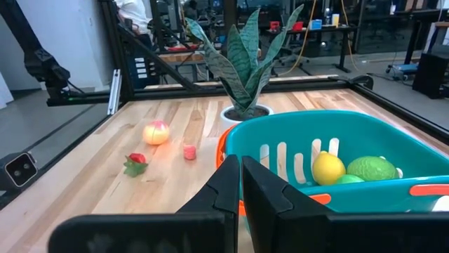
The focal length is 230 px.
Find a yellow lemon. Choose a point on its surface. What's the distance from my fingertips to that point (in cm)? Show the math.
Where the fingertips would meet: at (246, 165), depth ≈ 10.9 cm
Yellow lemon: at (327, 168), depth ≈ 28.7 cm
Forward = object depth - fingertip depth = 28.7 - 10.9 = 17.8 cm
Right of the fingertips ≈ 12.1 cm
Down from the fingertips ≈ 3.4 cm
Total distance = √(forward² + right² + down²) = √(17.8² + 12.1² + 3.4²) = 21.8 cm
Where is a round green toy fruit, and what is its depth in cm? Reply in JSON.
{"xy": [372, 168], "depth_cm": 26.7}
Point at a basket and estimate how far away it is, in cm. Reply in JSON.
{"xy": [368, 137], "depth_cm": 29.2}
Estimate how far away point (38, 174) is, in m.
0.386
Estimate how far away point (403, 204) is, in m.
0.201
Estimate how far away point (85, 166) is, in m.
0.423
